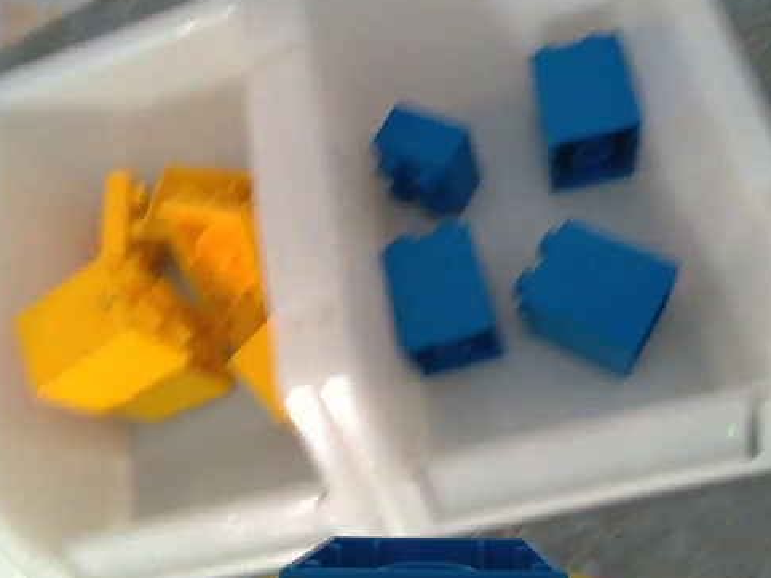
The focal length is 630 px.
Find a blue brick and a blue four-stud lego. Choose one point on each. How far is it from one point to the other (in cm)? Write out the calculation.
Blue brick: pixel (588, 104), depth ~ 21.0 cm
Blue four-stud lego: pixel (446, 328), depth ~ 19.9 cm
Offset in the image plane ~ 9.0 cm
Depth offset = 21.0 - 19.9 = 1.1 cm
Straight-line distance = sqrt(offset in the image plane**2 + depth offset**2) = sqrt(9.0**2 + 1.1**2) = 9.1 cm
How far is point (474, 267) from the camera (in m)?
0.203
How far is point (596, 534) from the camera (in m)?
0.203
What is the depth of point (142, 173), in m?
0.258
